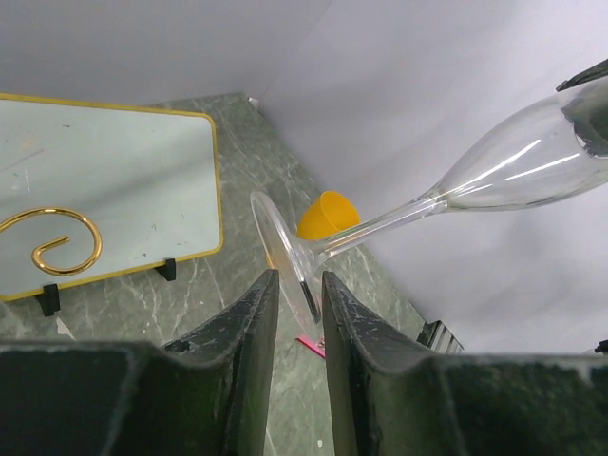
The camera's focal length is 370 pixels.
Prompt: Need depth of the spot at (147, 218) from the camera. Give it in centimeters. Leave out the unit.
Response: 49.5

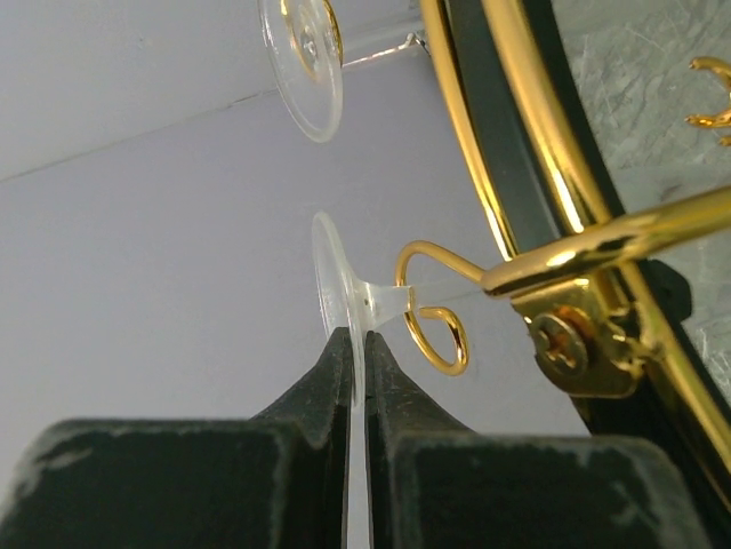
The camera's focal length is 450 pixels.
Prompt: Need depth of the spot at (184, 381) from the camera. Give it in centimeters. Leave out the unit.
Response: 39.1

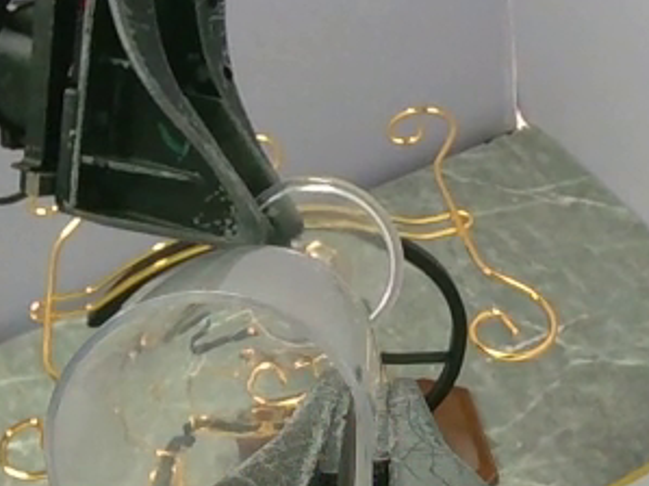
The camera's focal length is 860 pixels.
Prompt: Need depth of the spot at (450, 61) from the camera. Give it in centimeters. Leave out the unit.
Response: 94.6

